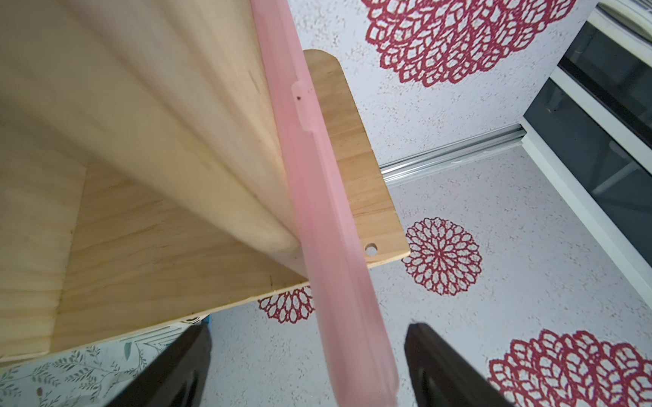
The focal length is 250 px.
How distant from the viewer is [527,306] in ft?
1.75

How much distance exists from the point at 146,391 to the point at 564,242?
2.416ft

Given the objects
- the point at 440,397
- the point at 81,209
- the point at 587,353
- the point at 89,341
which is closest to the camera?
the point at 440,397

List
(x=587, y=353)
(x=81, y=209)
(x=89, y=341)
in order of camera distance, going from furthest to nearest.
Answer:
(x=587, y=353) → (x=81, y=209) → (x=89, y=341)

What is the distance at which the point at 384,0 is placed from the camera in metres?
0.34

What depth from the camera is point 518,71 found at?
48.7 centimetres

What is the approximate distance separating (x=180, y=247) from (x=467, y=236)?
23.76 inches

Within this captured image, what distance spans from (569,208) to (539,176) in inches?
3.36

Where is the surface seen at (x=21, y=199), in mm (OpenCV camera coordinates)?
(-236, -3, 185)

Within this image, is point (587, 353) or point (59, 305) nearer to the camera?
point (59, 305)

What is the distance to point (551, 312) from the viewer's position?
521 millimetres

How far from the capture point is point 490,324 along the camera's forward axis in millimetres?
536

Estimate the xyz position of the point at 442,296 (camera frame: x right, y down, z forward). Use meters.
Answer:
(0.251, 0.189, 0.571)

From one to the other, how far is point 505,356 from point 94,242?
0.66m

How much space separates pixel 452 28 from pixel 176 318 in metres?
0.49

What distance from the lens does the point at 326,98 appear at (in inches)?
8.55

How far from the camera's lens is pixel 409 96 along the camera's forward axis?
1.598 feet

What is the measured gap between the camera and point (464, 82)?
19.00 inches

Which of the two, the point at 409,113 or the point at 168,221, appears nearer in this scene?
the point at 168,221

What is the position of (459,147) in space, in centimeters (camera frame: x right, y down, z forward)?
(33.1, -13.1, 64.3)

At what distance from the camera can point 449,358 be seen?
72 mm

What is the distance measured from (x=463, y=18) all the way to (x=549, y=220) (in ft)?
1.49
